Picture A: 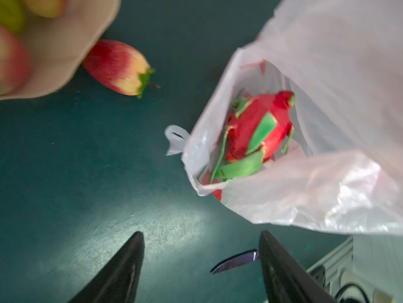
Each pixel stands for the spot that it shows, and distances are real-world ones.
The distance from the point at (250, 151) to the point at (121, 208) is 19.3 cm.
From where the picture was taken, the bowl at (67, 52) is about 14.7 cm away.
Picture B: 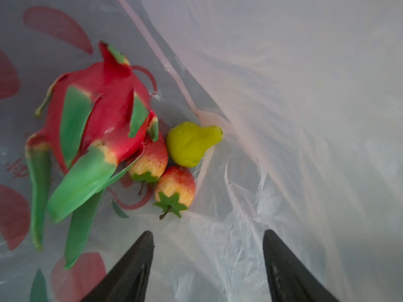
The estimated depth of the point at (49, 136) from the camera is 15.0 cm.
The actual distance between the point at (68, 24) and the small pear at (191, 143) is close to 20.1 cm.
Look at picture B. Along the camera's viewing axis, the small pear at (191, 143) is 23.8 cm out.
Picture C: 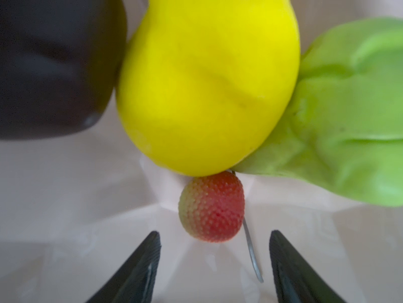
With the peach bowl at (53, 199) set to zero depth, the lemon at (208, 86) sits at -4.3 cm.
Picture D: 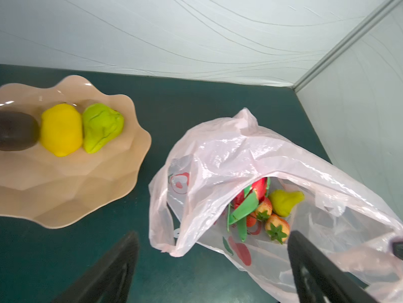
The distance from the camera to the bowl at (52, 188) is 30.9 cm.
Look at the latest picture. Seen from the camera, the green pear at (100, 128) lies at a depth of 31.7 cm.
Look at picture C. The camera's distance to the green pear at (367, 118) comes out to 4.5 cm.
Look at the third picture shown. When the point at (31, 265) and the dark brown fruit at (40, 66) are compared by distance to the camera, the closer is the dark brown fruit at (40, 66).
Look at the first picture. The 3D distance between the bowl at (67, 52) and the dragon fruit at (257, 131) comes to 22.4 cm.
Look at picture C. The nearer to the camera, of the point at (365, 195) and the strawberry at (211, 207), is the point at (365, 195).
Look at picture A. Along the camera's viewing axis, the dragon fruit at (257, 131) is 23.8 cm out.
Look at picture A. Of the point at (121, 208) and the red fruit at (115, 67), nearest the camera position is the red fruit at (115, 67).
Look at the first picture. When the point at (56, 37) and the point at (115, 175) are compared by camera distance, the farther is the point at (115, 175).
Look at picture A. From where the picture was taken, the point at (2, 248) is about 17.9 cm away.
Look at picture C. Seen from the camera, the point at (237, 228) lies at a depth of 8.7 cm.
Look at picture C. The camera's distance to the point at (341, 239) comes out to 10.4 cm.
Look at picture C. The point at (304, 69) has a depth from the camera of 6.0 cm.
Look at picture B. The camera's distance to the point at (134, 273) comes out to 7.5 cm.
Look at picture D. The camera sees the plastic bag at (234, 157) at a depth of 24.1 cm.
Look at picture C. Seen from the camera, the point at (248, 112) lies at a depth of 5.3 cm.
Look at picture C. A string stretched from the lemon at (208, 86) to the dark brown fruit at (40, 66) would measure 3.7 cm.
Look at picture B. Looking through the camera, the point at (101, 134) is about 14.8 cm away.
